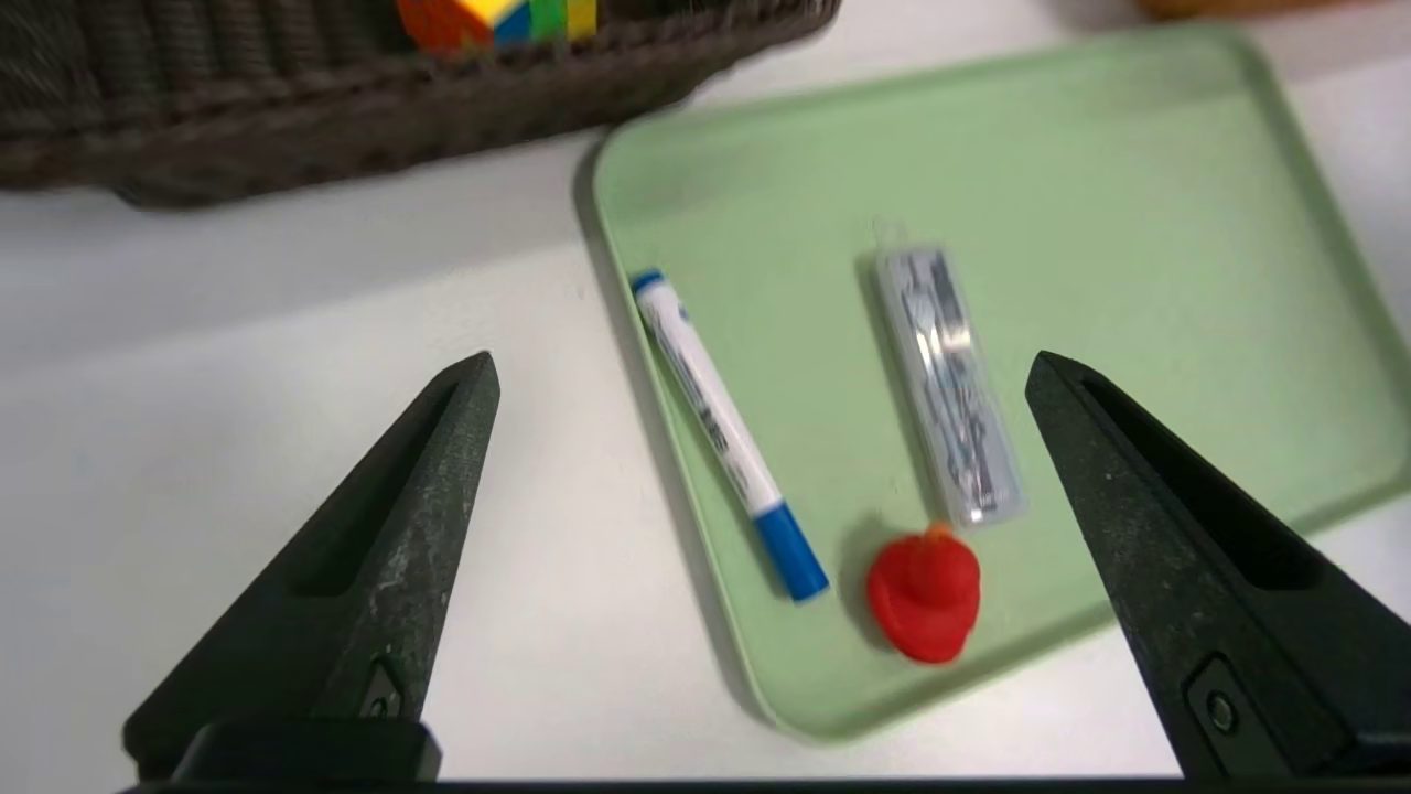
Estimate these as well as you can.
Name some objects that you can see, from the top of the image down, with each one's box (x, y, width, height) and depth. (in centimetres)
1. dark brown wicker basket: [0, 0, 841, 207]; 18.6 cm
2. green tray: [595, 26, 816, 714]; 36.2 cm
3. clear plastic case: [877, 248, 149, 280]; 29.9 cm
4. blue and white marker: [632, 270, 197, 333]; 28.8 cm
5. red rubber duck: [868, 523, 112, 141]; 26.2 cm

